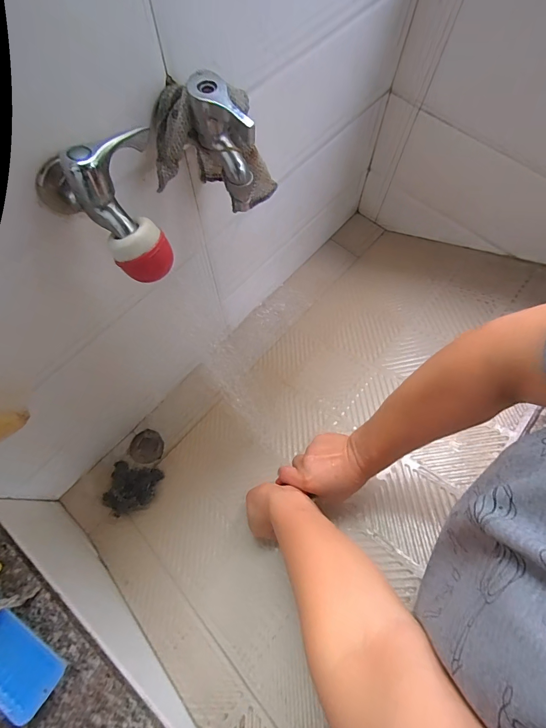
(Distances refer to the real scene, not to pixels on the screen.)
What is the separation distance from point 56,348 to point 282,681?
47.0 centimetres

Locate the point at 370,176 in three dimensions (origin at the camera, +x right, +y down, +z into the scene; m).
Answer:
(0.213, -0.412, 0.777)

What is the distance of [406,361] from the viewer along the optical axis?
0.62 m

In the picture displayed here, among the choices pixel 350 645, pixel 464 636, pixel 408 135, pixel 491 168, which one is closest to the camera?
pixel 464 636

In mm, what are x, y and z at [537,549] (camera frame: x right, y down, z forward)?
(136, 95, 182)

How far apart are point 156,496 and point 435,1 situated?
2.823 ft

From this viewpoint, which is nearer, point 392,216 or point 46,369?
point 46,369

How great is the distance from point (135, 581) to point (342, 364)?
0.48 metres

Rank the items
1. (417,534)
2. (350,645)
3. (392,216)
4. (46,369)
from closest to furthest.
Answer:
(350,645)
(46,369)
(417,534)
(392,216)

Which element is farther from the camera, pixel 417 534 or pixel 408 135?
pixel 408 135

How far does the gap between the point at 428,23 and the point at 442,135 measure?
0.15 m

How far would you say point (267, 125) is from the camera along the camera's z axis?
0.47 m

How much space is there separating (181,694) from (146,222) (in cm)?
54.1

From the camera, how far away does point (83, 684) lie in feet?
1.24

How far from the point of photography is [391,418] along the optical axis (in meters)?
0.37

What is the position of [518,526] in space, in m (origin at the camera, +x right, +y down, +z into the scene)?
(0.144, 0.096, 0.209)

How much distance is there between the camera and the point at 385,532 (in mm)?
477

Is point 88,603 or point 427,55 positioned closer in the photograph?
point 88,603

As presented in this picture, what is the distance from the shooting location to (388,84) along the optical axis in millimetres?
596

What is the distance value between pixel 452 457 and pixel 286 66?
0.54 metres

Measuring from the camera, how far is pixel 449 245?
2.467ft

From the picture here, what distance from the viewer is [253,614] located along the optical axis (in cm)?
46.4

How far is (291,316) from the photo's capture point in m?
0.75
